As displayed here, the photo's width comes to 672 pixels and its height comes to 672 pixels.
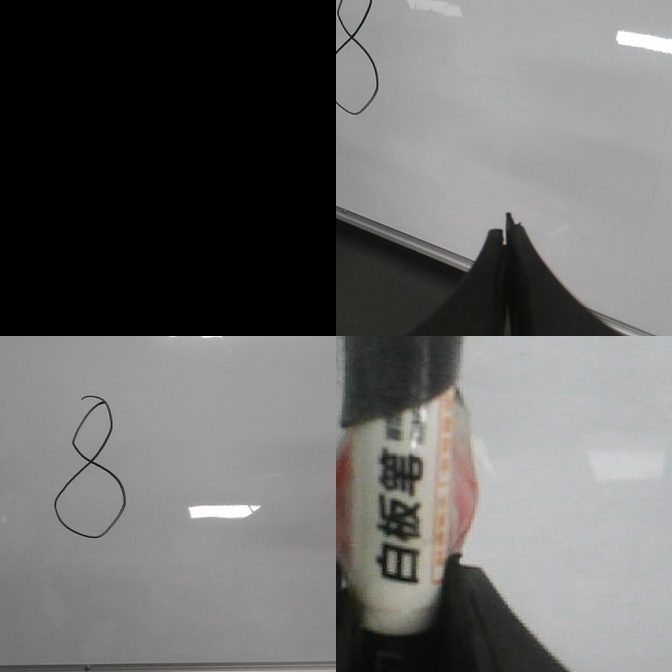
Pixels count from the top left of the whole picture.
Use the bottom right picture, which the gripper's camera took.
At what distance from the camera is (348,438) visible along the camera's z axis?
0.103 metres

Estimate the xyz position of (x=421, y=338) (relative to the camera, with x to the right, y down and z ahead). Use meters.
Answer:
(-0.012, -0.023, 0.092)

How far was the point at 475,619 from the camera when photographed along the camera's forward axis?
0.333ft

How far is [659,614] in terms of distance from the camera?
0.775 ft

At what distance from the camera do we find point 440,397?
98mm

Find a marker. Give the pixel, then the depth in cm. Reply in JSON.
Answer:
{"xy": [404, 507], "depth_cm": 10.1}

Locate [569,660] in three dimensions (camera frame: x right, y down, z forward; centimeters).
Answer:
(2.2, 5.5, 24.8)

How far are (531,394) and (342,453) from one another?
7.3 centimetres

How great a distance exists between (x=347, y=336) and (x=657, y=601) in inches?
6.47

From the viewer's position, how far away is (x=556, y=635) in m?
0.239

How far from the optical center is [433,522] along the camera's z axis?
4.09 inches

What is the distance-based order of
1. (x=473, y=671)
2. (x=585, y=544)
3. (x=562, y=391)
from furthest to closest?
(x=585, y=544) > (x=562, y=391) > (x=473, y=671)

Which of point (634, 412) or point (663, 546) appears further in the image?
point (663, 546)

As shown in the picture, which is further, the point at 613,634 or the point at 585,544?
the point at 613,634

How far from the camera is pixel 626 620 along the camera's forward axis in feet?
0.778

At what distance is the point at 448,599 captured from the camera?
11.0 cm

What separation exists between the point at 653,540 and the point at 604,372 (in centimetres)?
6.4

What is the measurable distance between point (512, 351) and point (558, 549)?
0.071 metres
